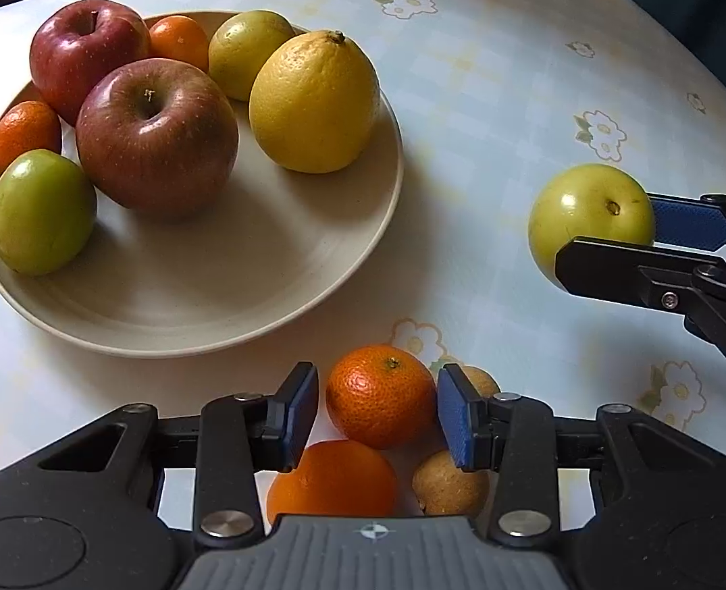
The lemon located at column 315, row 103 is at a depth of 18.3 centimeters.
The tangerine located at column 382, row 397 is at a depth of 15.4 centimeters.
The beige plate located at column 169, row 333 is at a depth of 17.9 centimeters.
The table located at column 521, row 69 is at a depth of 29.9 centimeters.
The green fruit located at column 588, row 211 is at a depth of 15.2 centimeters.
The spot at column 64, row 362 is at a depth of 17.4 centimeters.
